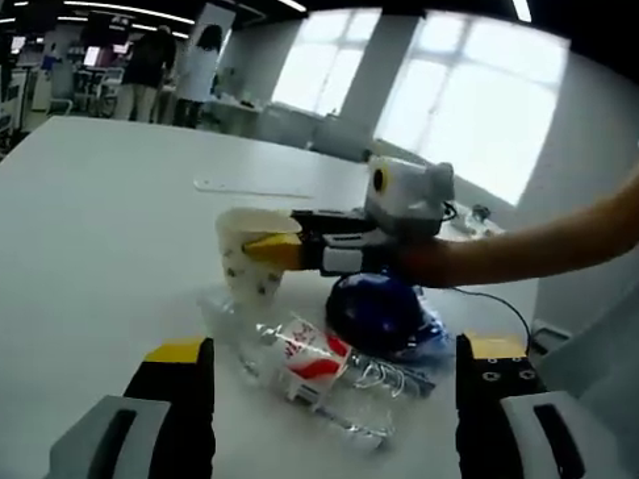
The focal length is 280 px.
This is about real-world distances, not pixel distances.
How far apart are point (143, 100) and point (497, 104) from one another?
3219 millimetres

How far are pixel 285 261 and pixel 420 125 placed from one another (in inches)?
107.37

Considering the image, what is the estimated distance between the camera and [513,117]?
1.83 meters

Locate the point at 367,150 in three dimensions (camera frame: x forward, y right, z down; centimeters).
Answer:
(245.8, 44.3, -81.4)

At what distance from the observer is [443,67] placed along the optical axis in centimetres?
221.5

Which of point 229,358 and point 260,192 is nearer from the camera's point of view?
point 229,358

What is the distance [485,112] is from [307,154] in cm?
190.1

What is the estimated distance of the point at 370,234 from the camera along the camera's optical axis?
246 mm

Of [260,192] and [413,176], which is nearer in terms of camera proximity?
[413,176]

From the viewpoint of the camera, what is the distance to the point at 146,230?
1.012 feet

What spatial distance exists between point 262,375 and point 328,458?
86 mm

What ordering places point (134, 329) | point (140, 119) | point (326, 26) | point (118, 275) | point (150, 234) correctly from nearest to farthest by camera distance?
point (134, 329) → point (118, 275) → point (150, 234) → point (140, 119) → point (326, 26)

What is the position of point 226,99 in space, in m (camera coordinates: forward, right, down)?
(2.972, -1.147, -1.692)

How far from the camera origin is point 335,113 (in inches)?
125.21

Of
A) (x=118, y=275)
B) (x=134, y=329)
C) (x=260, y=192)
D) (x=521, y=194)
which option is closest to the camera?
(x=134, y=329)

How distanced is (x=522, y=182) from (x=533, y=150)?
29.6 centimetres

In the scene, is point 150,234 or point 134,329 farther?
point 150,234

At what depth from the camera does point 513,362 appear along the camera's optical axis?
0.249ft

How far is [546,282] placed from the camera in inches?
68.24

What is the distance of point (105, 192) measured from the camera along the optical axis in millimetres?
338

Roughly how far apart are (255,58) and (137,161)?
5.13 meters

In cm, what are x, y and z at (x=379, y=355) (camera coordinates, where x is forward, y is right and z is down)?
(25.1, 5.7, 11.4)

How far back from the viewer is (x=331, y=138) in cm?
240.7
